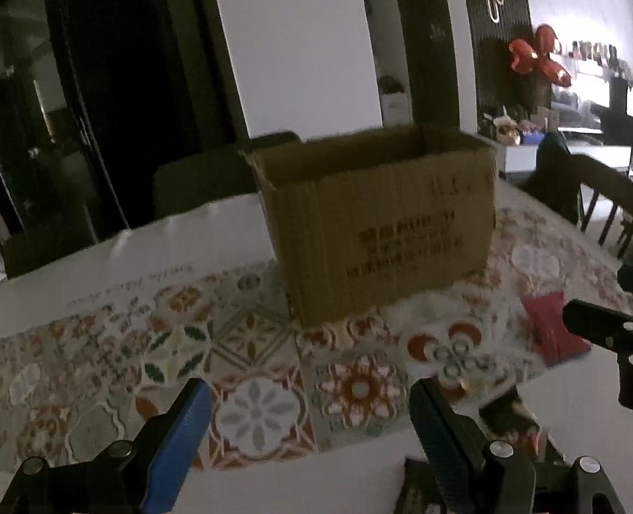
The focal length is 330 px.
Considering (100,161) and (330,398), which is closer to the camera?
(330,398)

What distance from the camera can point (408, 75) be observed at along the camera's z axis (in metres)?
3.053

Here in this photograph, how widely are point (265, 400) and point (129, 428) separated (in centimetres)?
13.9

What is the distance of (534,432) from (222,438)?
0.805 ft

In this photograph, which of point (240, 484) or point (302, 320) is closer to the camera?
point (240, 484)

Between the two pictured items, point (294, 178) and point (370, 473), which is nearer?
point (370, 473)

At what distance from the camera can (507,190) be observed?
0.538m

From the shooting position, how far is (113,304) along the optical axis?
0.434m

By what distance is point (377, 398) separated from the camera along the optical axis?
24.8 cm

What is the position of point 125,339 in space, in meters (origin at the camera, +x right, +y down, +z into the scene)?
(-0.240, 0.098, 0.360)

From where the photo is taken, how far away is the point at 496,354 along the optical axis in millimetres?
260

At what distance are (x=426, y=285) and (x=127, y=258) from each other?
0.522 meters

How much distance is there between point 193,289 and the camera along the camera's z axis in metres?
0.425

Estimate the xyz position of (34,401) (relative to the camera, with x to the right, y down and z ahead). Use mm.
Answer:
(-361, 170, 281)

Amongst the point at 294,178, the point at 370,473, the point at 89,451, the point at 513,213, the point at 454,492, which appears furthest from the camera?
the point at 513,213

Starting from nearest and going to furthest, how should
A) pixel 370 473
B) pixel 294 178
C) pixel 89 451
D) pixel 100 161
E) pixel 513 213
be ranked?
pixel 370 473 → pixel 89 451 → pixel 294 178 → pixel 513 213 → pixel 100 161

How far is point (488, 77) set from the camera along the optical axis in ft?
6.702

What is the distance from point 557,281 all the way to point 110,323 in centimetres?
58.3

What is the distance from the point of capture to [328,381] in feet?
0.886

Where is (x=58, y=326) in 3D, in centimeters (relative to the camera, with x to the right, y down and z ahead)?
(-41.9, 9.8, 41.4)

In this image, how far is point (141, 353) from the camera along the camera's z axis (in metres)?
0.335

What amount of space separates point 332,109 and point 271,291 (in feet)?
3.860

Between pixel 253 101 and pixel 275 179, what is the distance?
1057mm
